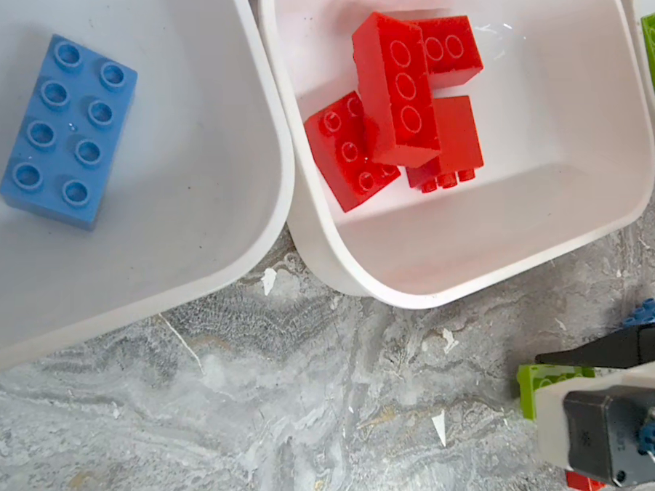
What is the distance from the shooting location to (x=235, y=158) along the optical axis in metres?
0.22

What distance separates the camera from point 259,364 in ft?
0.79

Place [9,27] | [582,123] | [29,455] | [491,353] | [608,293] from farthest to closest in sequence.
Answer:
[608,293] → [582,123] → [491,353] → [9,27] → [29,455]

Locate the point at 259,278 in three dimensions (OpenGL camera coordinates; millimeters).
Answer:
(-33, -17, -247)

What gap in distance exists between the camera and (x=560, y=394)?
0.19 meters

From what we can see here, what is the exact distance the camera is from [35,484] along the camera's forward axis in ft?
0.65

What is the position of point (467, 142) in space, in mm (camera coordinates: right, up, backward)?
(79, 52, -271)

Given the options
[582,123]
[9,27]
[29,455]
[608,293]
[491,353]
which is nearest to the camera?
[29,455]

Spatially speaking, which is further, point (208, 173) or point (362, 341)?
point (362, 341)

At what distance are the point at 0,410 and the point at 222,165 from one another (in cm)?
12.8

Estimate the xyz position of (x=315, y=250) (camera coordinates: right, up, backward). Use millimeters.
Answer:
(-4, -3, -216)

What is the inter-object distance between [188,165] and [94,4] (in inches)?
2.87

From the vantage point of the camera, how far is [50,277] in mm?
209

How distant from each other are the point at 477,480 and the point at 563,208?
0.17 meters

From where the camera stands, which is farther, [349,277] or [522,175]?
[522,175]

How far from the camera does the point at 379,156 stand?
0.24 meters

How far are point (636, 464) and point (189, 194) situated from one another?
218 millimetres

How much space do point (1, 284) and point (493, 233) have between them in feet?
0.81

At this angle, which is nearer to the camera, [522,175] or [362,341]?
[362,341]

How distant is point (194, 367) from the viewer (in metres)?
0.23

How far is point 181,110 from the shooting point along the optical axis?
0.793 ft

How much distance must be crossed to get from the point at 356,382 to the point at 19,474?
5.93 inches

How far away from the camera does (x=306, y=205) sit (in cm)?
20.3
